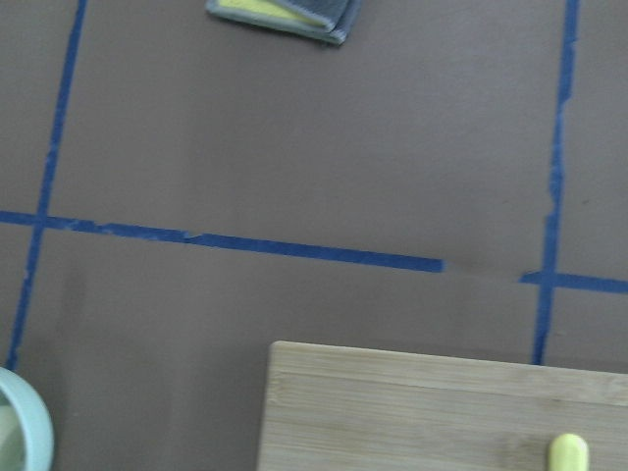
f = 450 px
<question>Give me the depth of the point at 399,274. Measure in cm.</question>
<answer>33.6 cm.</answer>
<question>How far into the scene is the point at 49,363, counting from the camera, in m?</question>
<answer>I'd say 0.358 m.</answer>
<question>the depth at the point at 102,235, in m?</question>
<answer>Maybe 0.365 m.</answer>
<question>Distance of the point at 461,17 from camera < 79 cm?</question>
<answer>Yes.</answer>
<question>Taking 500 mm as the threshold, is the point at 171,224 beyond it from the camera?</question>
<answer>No.</answer>
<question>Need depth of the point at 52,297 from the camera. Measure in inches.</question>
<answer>About 14.3 in.</answer>
